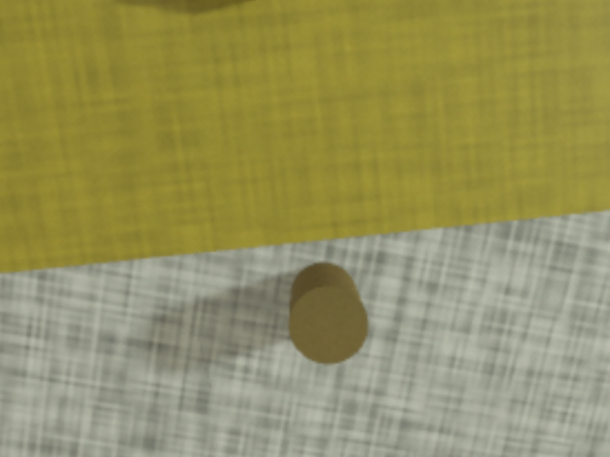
I want to know how far the cylinder at (326, 315) is from the camera. In cm, please. -> The camera depth at the cylinder at (326, 315) is 25.9cm.
what is distance between point (197, 1) and the cylinder at (326, 315)
In cm, please. -> Going straight from point (197, 1) to the cylinder at (326, 315) covers 13.2cm.
How far back from the lens is point (328, 5)? In cm, please. -> Point (328, 5) has a depth from the camera of 30.1cm.
I need the actual distance from point (530, 30) to point (537, 246), not the on-screen one. In cm, please. -> The real-world distance between point (530, 30) and point (537, 246) is approximately 8.6cm.
How far does the camera sit from point (553, 14)? In cm, please. -> From where the picture was taken, point (553, 14) is about 30.2cm away.
Tell me the distance between the camera and point (468, 239). In cm, please. -> The camera sees point (468, 239) at a depth of 31.3cm.
I'd like the distance from the camera to point (197, 1). In cm, please. -> The camera depth at point (197, 1) is 30.1cm.
Estimate the camera's range to point (530, 30). In cm, please. -> From the viewpoint of this photo, point (530, 30) is 30.2cm away.
